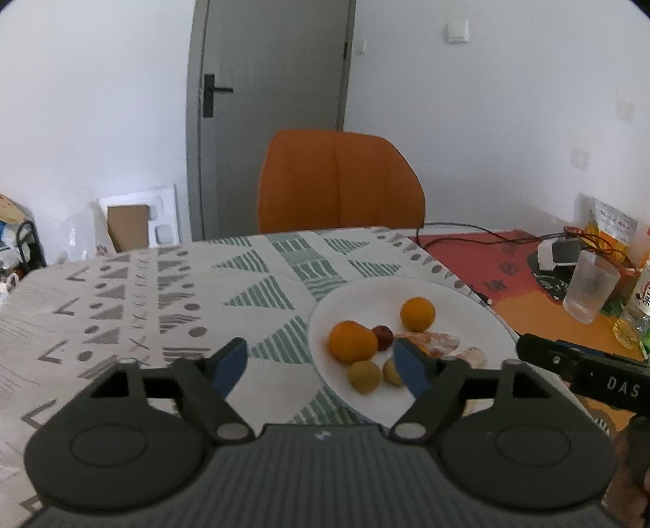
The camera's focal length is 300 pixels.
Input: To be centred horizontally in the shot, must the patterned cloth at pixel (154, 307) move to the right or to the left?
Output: right
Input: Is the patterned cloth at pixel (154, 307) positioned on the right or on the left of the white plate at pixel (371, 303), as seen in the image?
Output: left
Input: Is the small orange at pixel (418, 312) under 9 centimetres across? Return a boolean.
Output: true
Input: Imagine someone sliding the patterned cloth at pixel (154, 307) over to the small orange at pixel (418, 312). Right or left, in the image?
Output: right
